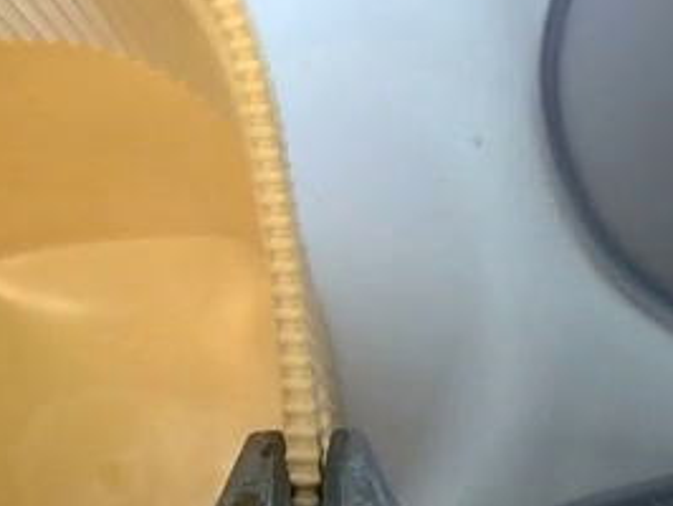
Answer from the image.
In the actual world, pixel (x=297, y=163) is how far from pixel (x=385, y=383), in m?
0.102 metres
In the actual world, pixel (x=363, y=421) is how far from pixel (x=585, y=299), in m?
0.105 metres
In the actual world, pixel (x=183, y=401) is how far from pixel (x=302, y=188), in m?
0.142 metres
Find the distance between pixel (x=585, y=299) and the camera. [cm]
40.8 centimetres
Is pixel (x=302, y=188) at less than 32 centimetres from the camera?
no
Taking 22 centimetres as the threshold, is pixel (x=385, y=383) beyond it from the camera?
yes
